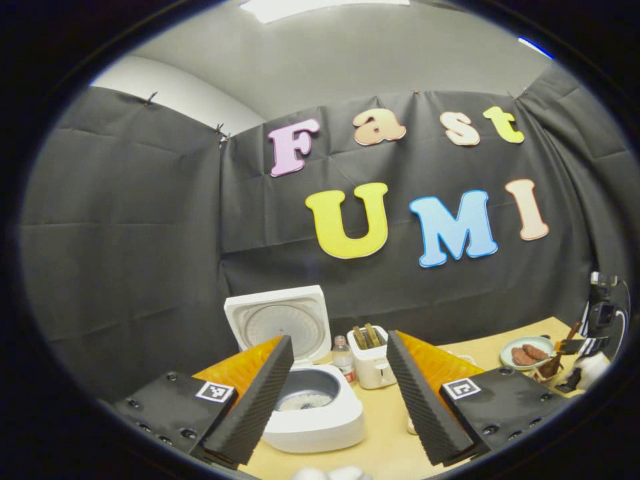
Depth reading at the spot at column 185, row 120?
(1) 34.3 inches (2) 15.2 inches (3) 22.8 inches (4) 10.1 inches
(1) 34.3 inches
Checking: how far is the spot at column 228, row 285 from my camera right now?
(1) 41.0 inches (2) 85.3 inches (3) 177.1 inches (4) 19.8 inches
(1) 41.0 inches
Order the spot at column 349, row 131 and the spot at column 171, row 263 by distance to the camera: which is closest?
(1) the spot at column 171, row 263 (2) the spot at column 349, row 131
(1) the spot at column 171, row 263
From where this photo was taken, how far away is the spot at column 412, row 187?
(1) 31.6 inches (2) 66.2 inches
(1) 31.6 inches
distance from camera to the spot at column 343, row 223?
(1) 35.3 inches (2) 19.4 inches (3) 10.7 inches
(1) 35.3 inches
